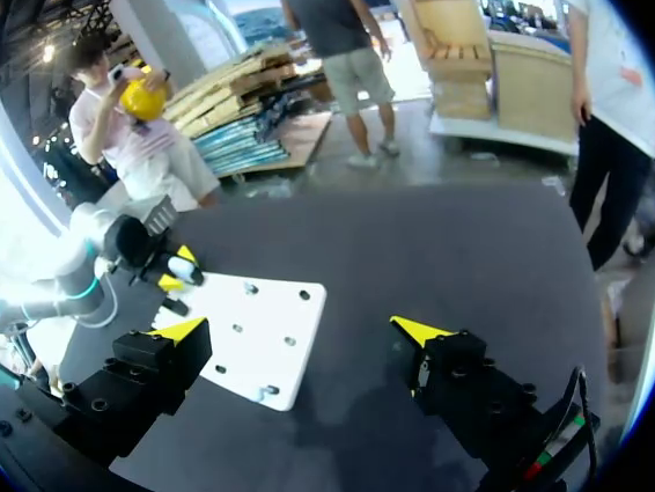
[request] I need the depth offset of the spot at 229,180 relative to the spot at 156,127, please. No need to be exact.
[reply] Roughly 139 centimetres.
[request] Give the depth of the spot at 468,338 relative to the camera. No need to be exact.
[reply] Roughly 8 centimetres.
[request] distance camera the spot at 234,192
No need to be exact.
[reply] Roughly 198 centimetres.
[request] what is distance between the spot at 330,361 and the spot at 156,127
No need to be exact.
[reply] Roughly 113 centimetres.
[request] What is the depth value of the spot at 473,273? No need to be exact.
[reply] Roughly 24 centimetres.
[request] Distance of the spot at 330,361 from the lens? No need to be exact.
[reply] Roughly 24 centimetres.
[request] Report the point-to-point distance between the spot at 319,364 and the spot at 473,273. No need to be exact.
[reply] Roughly 20 centimetres.
